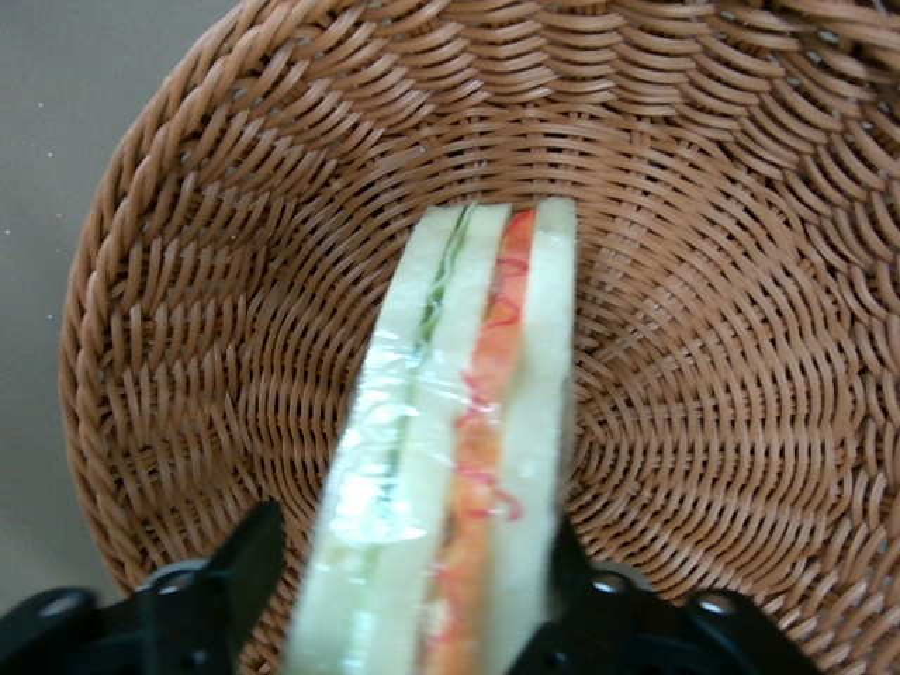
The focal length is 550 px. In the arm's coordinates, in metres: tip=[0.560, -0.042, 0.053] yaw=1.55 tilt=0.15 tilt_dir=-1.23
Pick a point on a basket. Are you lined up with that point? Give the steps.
Basket: pixel (731, 353)
Going straight down, the gripper lands at: (413, 519)
Error right in the picture ≈ 0.100 m
Error up in the picture ≈ 0.044 m
Picture right, in the arm's axes = (cos(yaw), sin(yaw)) = (cos(1.55), sin(1.55)) = (0.021, 1.000)
Picture up, in the arm's axes = (-sin(yaw), cos(yaw)) = (-1.000, 0.021)
Move = error right × picture right + error up × picture up = 0.100 × (0.021, 1.000) + 0.044 × (-1.000, 0.021) = (-0.042, 0.101) m
Goal = tip + move = (0.560, -0.042) + (-0.042, 0.101) = (0.518, 0.059) m
Distance to move = √((-0.042)² + 0.101²) = 0.109 m
Lined up (within 0.02 m)? 0.109 ≥ 0.02, so no
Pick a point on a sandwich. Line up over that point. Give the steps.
Sandwich: pixel (457, 466)
Going straight down, the gripper lands at: (413, 519)
Error right in the picture ≈ 0.019 m
Error up in the picture ≈ 0.035 m
Picture right, in the arm's axes = (cos(yaw), sin(yaw)) = (cos(1.55), sin(1.55)) = (0.021, 1.000)
Picture up, in the arm's axes = (-sin(yaw), cos(yaw)) = (-1.000, 0.021)
Move = error right × picture right + error up × picture up = 0.019 × (0.021, 1.000) + 0.035 × (-1.000, 0.021) = (-0.035, 0.020) m
Goal = tip + move = (0.560, -0.042) + (-0.035, 0.020) = (0.525, -0.022) m
Distance to move = √((-0.035)² + 0.020²) = 0.040 m
Already lined up (within 0.02 m)? 0.040 ≥ 0.02, so no
